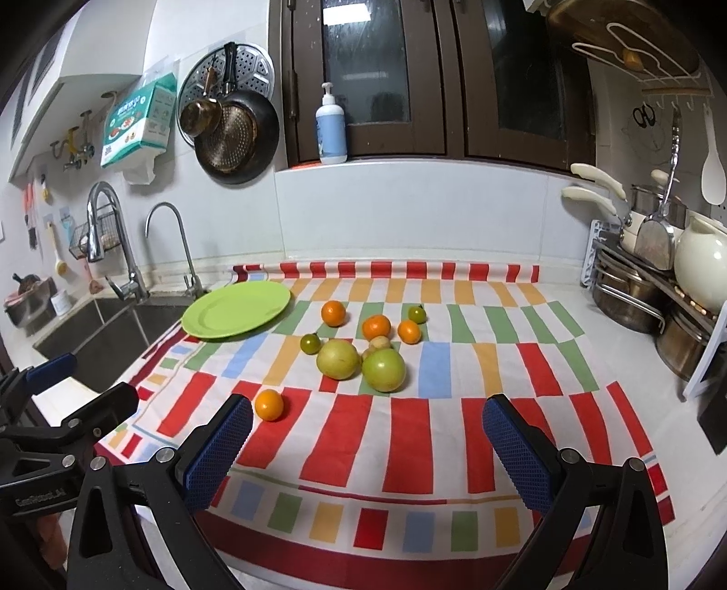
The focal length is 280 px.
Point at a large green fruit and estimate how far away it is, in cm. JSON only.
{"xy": [385, 369], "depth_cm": 29.8}
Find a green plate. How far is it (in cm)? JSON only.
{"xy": [238, 308], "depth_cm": 50.9}
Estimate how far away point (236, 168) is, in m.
0.500
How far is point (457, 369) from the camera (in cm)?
34.0
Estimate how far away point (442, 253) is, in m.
0.579
